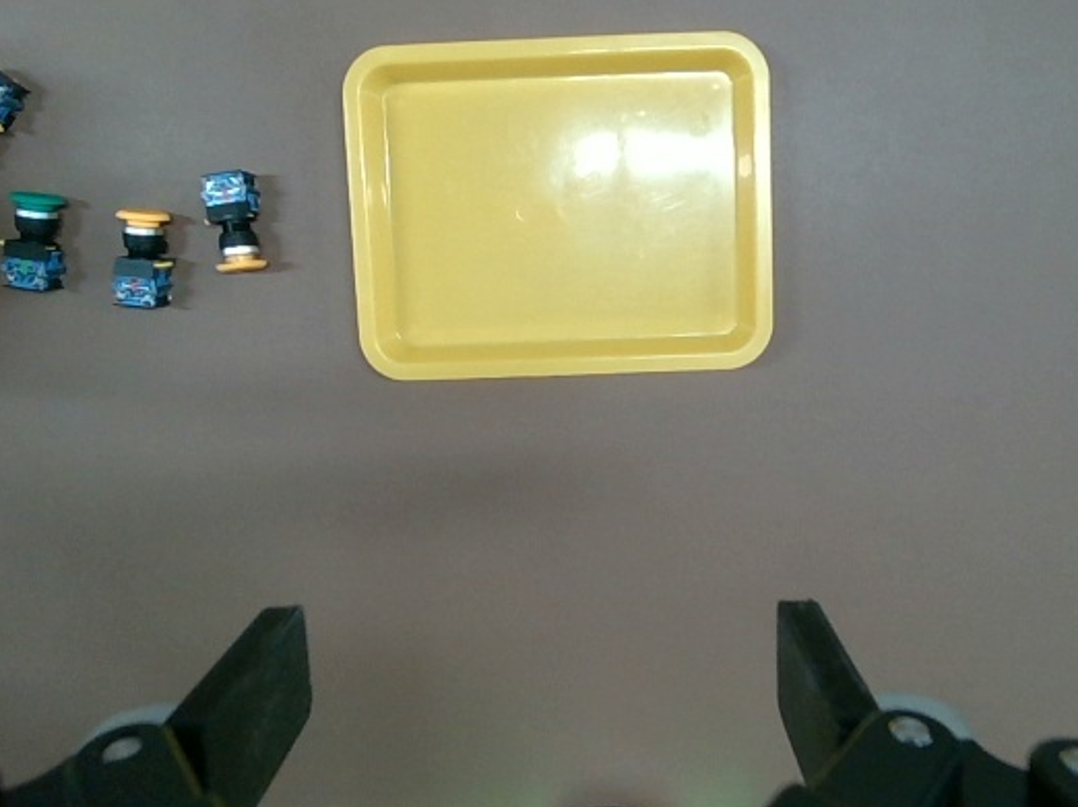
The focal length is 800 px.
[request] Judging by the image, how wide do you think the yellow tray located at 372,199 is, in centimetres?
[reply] 33 cm
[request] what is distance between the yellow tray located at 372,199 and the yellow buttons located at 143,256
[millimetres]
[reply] The distance is about 195 mm.
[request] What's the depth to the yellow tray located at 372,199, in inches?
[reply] It's roughly 25 in from the lens.
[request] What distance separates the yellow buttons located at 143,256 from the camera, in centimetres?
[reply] Somewhere near 65 cm.
